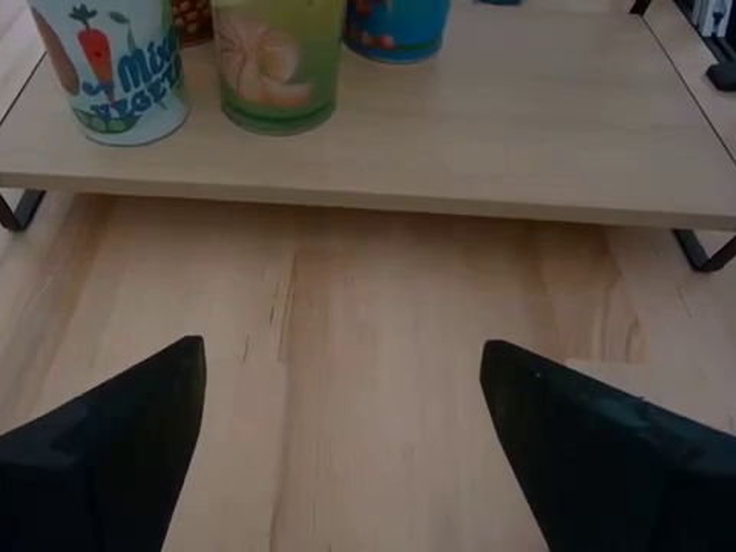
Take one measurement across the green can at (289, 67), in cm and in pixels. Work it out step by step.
Actual size ≈ 6.0 cm
Opposite edges: (220, 67), (338, 67)
Apparent size = 338 - 220 = 118 px
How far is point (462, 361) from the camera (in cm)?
24.8
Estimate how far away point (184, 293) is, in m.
0.26
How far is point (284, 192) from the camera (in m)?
0.25
